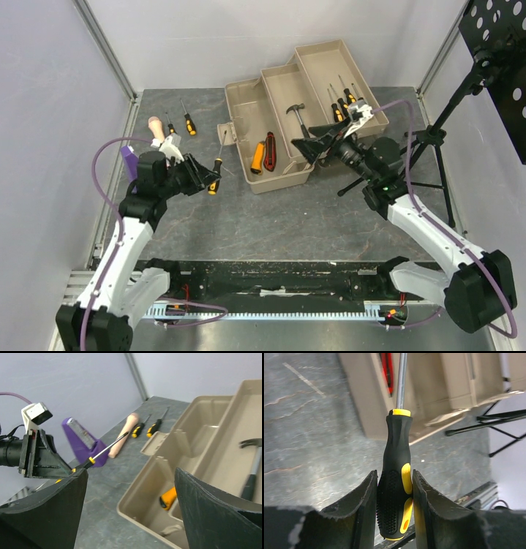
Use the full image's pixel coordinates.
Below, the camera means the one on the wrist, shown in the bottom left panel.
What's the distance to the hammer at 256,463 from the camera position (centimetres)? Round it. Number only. 29
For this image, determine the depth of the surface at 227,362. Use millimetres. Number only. 509
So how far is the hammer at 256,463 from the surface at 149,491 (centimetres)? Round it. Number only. 24
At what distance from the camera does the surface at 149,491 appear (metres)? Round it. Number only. 0.44
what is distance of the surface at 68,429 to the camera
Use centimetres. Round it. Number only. 59
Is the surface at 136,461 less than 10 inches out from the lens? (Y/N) N
